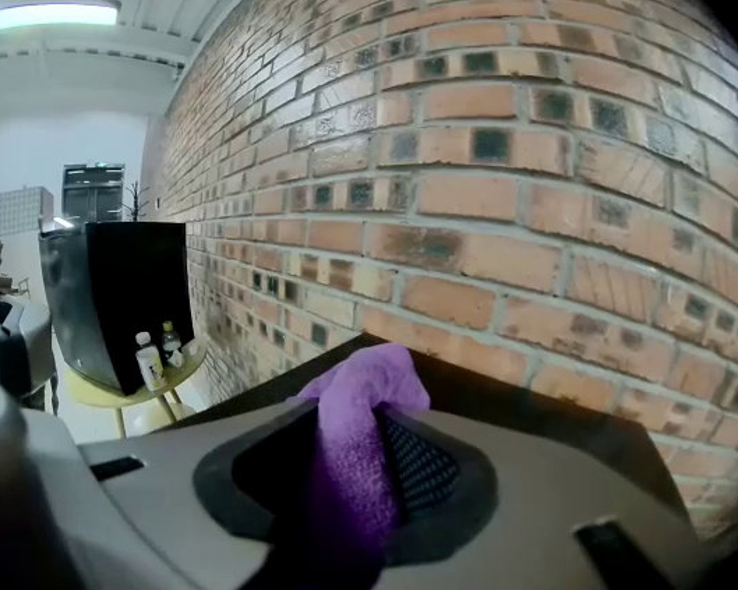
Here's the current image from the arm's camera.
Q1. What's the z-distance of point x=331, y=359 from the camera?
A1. 8.5 inches, roughly.

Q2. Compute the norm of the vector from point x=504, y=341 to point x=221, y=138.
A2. Roughly 34.8 inches.

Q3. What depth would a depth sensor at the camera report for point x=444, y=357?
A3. Maybe 10.4 inches.

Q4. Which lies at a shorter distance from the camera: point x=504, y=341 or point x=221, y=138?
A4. Point x=504, y=341 is nearer.

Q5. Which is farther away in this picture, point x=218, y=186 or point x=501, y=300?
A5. That would be point x=218, y=186.

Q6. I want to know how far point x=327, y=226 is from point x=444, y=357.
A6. Approximately 10.3 inches.

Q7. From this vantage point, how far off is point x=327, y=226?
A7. Maybe 12.9 inches.

